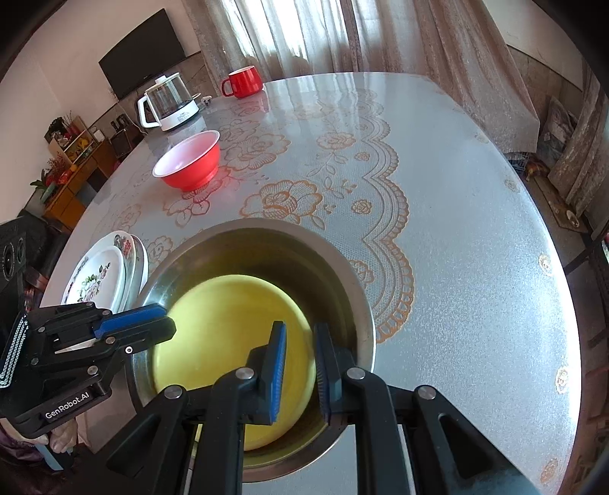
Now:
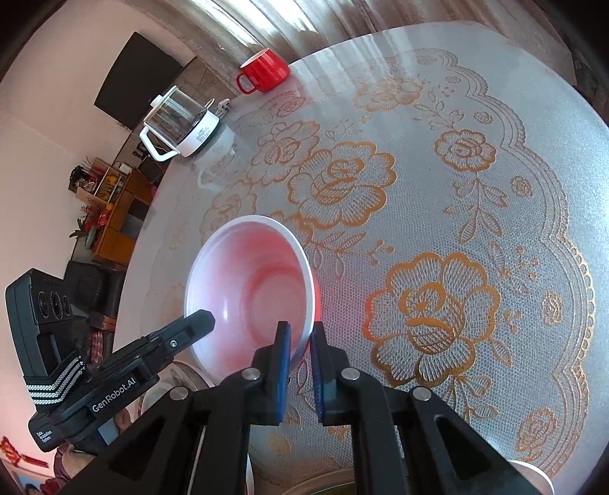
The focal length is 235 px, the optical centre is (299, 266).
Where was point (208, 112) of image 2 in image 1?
[193, 102]
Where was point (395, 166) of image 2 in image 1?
[289, 146]
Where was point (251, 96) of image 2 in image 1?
[227, 99]
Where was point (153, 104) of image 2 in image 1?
[157, 81]
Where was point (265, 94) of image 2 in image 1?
[238, 99]
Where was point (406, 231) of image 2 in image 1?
[279, 172]
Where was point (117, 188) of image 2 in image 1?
[85, 152]
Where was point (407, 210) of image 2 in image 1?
[284, 164]
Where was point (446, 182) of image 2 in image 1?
[313, 154]
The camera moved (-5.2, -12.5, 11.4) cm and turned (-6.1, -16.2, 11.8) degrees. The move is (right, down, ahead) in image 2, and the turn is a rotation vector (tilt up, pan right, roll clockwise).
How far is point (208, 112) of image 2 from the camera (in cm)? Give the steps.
In image 1: (193, 102)
Lens distortion: too large to triangulate
Depth by eye ≈ 44.7 cm
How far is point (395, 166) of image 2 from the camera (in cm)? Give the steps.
In image 1: (289, 146)
Lens distortion: too large to triangulate
Depth by eye ≈ 18.0 cm
